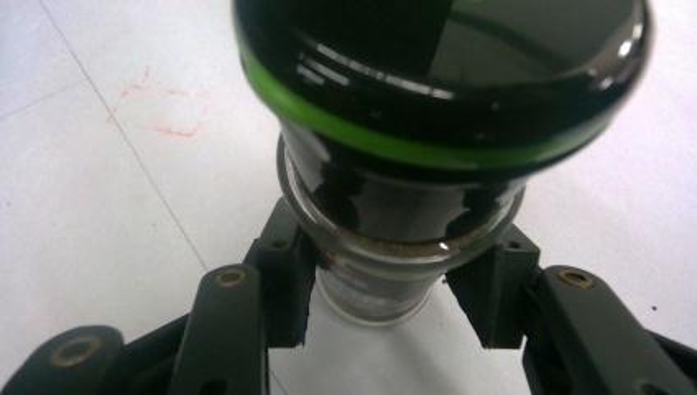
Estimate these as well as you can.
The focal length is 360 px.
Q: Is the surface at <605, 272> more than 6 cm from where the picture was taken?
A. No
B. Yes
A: B. Yes
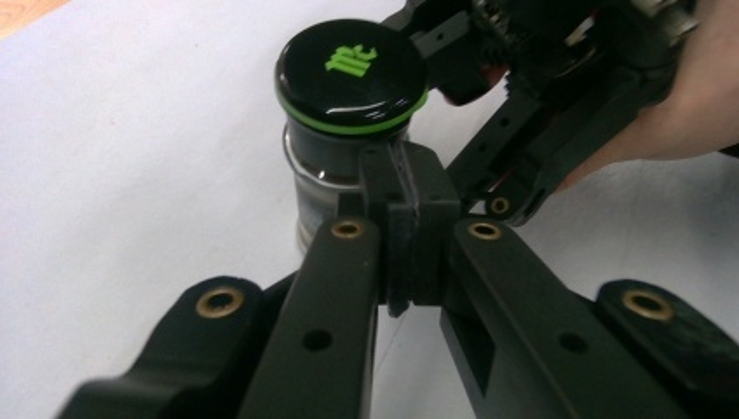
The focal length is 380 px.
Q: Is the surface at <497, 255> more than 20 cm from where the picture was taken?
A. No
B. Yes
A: A. No
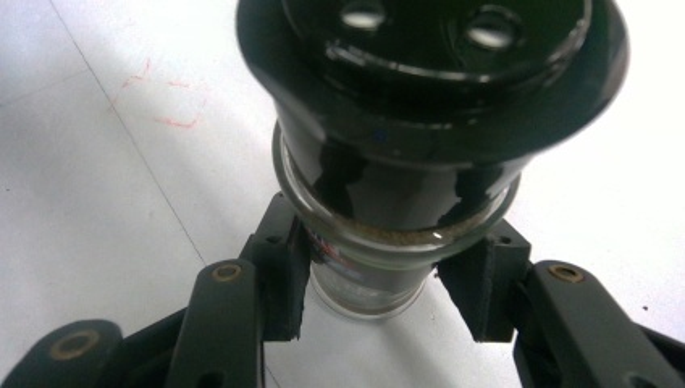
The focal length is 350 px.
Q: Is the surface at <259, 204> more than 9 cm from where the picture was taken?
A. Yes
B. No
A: A. Yes
